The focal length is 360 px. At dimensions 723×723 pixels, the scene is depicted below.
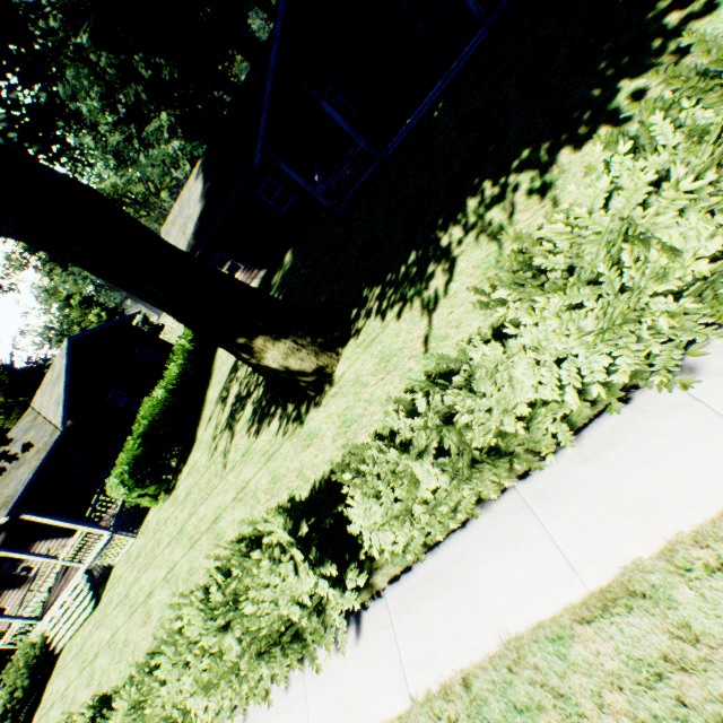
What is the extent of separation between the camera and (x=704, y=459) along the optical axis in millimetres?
2934

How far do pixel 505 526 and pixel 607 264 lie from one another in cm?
280

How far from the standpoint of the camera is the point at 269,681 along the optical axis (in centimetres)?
508

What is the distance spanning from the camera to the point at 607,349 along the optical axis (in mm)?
3330

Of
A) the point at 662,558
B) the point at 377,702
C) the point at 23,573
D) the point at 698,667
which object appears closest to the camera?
the point at 698,667

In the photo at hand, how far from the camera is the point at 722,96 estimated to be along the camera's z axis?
3148 millimetres

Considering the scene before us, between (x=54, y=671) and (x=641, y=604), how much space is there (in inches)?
915

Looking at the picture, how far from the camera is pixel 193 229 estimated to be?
65.4ft

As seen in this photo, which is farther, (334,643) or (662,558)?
(334,643)

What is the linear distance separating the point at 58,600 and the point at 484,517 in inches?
867

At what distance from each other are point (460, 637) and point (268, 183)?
29.9 metres

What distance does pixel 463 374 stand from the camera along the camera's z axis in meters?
4.25

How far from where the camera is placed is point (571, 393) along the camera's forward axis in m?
3.54

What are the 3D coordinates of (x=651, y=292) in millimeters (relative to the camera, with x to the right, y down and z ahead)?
(2658, -637, 3316)

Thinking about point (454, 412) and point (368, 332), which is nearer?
point (454, 412)

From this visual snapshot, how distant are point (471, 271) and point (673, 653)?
17.8 feet

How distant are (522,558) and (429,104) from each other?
13.9 meters

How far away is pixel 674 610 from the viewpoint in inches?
105

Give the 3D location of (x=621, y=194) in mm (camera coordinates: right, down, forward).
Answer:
(2223, -1422, 3086)

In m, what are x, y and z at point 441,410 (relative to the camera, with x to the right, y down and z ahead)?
(0.97, 0.60, 4.40)

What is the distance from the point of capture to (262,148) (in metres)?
13.0

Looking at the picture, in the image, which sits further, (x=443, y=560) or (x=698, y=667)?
(x=443, y=560)

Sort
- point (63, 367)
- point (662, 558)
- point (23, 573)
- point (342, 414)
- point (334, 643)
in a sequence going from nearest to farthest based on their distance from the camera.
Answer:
1. point (662, 558)
2. point (334, 643)
3. point (342, 414)
4. point (63, 367)
5. point (23, 573)
